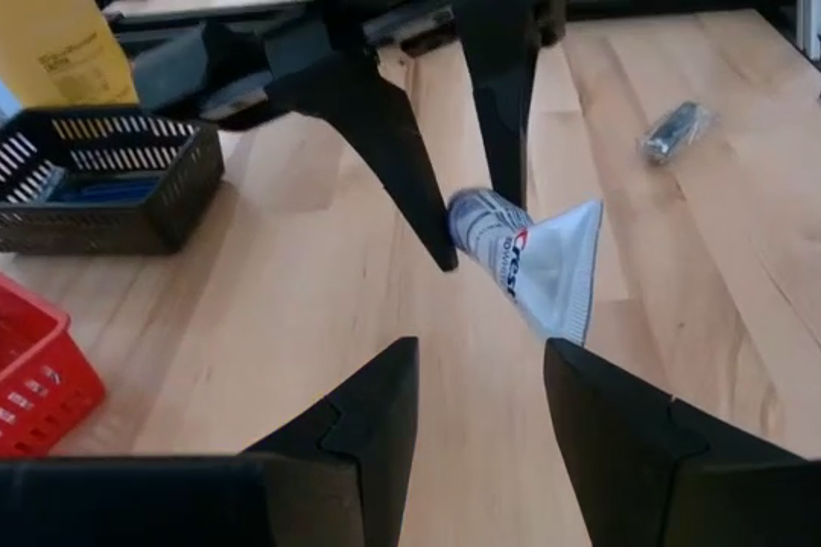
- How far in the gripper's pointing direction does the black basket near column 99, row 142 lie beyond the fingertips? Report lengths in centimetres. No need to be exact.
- around 27 centimetres
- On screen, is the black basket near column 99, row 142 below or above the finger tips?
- above
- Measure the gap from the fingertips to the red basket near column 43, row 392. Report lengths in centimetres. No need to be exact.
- around 21 centimetres
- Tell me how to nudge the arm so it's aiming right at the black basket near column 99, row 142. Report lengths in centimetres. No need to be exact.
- left 26 centimetres, then up 3 centimetres
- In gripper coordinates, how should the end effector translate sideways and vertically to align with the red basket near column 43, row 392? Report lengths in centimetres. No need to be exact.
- left 18 centimetres, then down 6 centimetres
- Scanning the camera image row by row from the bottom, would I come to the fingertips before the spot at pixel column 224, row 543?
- no
